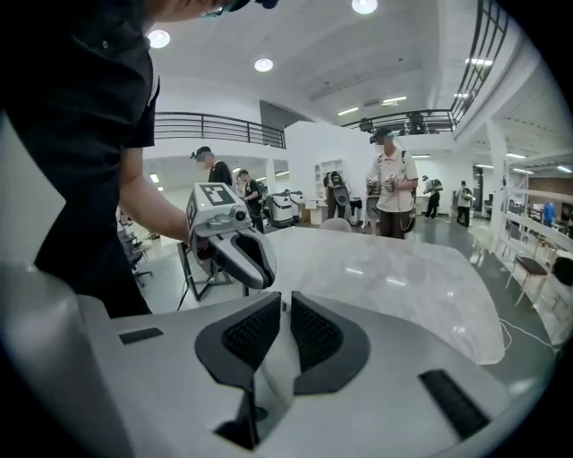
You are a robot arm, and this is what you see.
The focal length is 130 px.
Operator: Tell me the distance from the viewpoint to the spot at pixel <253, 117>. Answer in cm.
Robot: 407.3
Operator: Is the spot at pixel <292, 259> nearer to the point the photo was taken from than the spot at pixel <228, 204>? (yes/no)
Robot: no
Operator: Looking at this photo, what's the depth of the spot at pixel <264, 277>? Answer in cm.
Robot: 16.4
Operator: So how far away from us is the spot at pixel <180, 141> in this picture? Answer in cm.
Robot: 259.2
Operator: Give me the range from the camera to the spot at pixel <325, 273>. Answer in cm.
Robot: 46.7
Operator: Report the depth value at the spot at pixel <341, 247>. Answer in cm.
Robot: 66.4
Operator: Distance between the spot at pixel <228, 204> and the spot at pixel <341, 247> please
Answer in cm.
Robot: 60.4
